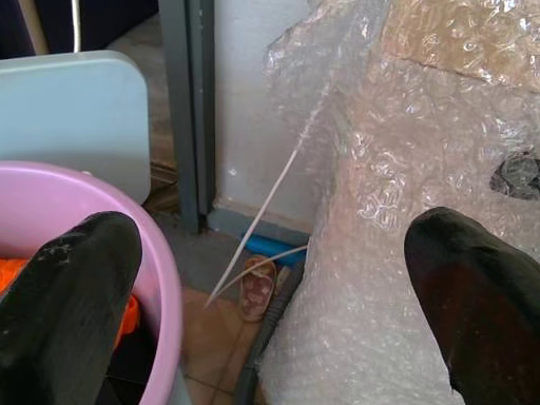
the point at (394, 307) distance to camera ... 20.1 centimeters.
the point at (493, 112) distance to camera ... 14.0 centimeters.
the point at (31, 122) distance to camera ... 39.9 centimeters.
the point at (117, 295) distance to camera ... 8.9 centimeters.
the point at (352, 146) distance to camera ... 17.9 centimeters.
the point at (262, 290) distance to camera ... 93.2 centimeters.
